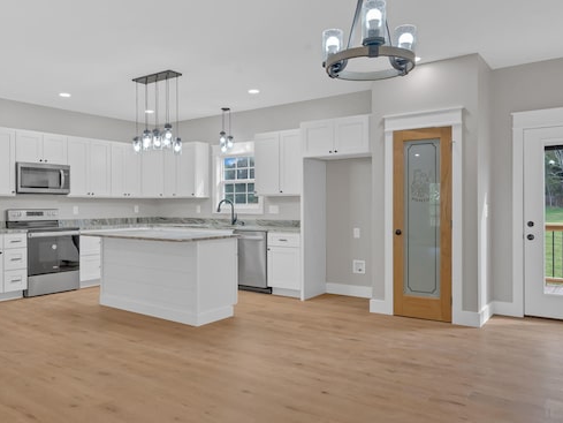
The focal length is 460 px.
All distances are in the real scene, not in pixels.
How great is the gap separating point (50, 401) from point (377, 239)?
3579mm

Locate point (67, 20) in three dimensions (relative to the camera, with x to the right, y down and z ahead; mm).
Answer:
(-1701, -1517, 3542)

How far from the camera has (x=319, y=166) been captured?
6238mm

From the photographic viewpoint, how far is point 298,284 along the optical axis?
234 inches

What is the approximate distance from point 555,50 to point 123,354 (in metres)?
4.80

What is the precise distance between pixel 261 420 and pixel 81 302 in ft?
12.6

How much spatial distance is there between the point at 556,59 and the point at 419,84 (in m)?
1.36

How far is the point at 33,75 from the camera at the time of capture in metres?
4.97

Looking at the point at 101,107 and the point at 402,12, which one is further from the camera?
the point at 101,107

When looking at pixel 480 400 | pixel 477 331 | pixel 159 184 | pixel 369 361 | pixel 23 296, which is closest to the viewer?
pixel 480 400

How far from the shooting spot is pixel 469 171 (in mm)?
4646

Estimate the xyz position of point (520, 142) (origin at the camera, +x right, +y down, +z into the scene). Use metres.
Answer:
(2.51, -0.73, 4.98)

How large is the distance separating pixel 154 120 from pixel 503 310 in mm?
5762

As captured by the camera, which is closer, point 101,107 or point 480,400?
point 480,400

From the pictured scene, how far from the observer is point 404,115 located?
4.91 meters

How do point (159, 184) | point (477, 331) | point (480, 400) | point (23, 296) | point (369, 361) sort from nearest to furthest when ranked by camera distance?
point (480, 400) → point (369, 361) → point (477, 331) → point (23, 296) → point (159, 184)

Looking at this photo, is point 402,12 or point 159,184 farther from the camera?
point 159,184

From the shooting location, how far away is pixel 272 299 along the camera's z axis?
592 cm

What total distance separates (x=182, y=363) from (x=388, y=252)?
8.53ft

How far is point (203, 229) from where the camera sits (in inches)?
262

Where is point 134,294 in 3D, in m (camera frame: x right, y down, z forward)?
(-1.63, 0.92, 4.99)

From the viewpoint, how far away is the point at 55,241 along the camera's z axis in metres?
6.08

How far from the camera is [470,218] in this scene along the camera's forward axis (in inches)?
183
